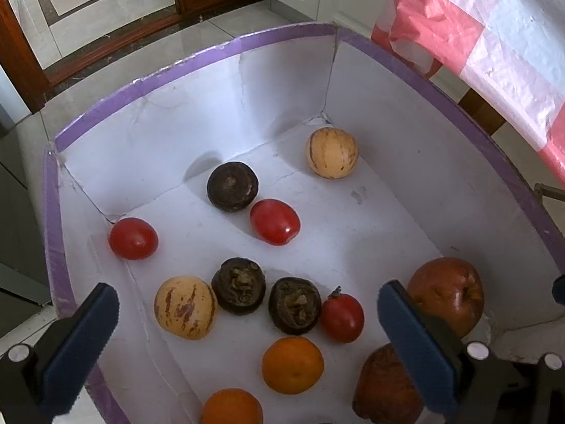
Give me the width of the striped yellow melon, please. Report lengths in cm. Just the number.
4.3
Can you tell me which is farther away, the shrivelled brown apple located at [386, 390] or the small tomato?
small tomato
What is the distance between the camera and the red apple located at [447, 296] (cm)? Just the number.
17.8
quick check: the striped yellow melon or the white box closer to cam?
striped yellow melon
